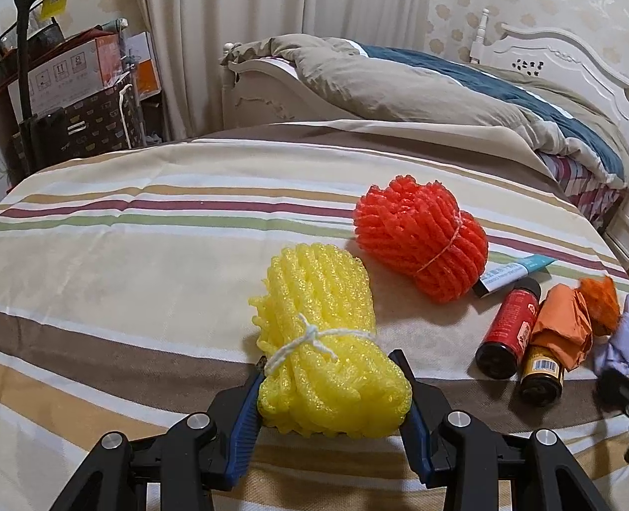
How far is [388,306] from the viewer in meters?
0.156

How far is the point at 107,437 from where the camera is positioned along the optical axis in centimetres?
5.8

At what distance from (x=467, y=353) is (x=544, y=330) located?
0.043m

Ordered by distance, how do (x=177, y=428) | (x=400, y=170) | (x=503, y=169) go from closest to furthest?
(x=177, y=428) → (x=400, y=170) → (x=503, y=169)

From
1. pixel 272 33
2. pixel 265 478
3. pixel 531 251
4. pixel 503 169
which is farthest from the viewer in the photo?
pixel 272 33

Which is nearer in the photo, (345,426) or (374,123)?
(345,426)

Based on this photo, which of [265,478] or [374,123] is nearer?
[265,478]

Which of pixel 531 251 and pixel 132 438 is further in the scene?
pixel 531 251

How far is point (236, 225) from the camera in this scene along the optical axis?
7.86 inches

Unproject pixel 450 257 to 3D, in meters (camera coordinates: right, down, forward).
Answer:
(0.067, 0.000, 0.141)

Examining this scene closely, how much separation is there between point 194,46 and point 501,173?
1.738 metres

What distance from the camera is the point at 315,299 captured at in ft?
0.335

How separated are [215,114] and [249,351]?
1.879 m

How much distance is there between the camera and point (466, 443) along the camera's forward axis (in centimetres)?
5.9

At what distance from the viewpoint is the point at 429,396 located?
3.26 inches

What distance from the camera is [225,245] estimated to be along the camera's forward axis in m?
0.185

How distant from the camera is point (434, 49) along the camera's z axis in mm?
2000

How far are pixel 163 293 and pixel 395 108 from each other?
1.384 ft

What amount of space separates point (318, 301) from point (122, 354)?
105 mm

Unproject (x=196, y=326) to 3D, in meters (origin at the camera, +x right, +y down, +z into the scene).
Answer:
(-0.059, 0.034, 0.141)

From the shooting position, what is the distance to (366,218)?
0.162 meters

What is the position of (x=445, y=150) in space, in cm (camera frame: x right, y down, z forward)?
(14.3, -12.0, 30.3)

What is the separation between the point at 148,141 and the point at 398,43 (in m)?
1.870
